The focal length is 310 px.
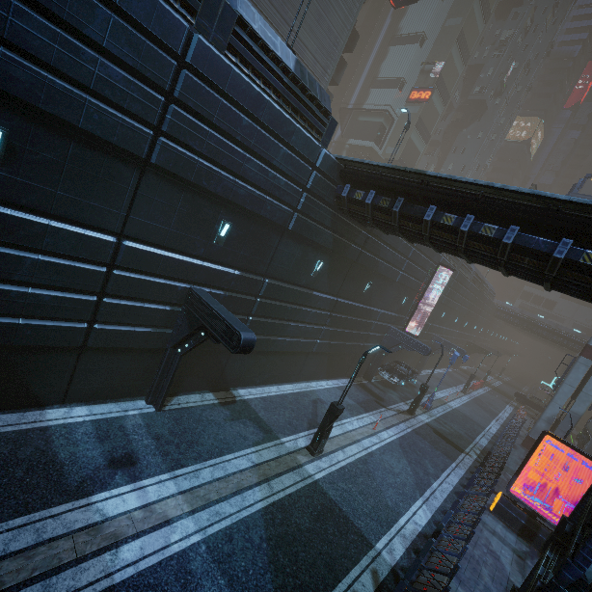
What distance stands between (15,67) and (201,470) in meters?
11.4

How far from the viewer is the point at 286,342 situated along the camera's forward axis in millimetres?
16646

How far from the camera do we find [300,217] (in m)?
13.4

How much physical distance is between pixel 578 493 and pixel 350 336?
2397 cm

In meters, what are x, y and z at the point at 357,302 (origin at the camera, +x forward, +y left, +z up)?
(20.71, -4.13, -0.42)

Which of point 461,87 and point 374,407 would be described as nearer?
point 374,407

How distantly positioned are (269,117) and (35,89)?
6296mm

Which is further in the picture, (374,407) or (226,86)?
(374,407)

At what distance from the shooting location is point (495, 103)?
53.1 m

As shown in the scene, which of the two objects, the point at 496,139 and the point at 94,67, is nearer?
the point at 94,67

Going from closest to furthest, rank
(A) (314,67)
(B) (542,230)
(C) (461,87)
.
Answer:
(B) (542,230) < (A) (314,67) < (C) (461,87)

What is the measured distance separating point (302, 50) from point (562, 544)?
2925cm

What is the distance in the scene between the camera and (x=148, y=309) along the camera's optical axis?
10574mm

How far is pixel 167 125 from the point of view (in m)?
8.65

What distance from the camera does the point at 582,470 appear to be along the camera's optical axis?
22.7 meters

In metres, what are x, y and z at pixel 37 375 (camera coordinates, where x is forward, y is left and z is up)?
(9.37, 7.79, -2.40)

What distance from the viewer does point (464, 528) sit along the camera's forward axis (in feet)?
39.5

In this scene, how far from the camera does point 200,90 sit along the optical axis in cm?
882

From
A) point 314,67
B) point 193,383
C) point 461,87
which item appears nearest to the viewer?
point 193,383

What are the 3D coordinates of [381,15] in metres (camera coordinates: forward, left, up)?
(45.97, -12.78, 41.84)

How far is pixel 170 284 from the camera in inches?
423

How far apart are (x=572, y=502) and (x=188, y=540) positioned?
90.8 feet

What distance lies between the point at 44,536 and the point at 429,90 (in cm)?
5448
